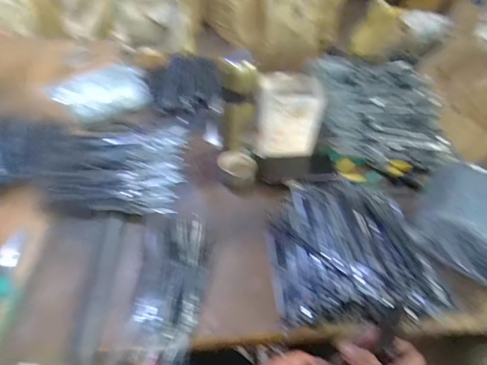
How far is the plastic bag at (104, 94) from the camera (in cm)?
79.6
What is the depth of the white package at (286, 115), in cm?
65.6
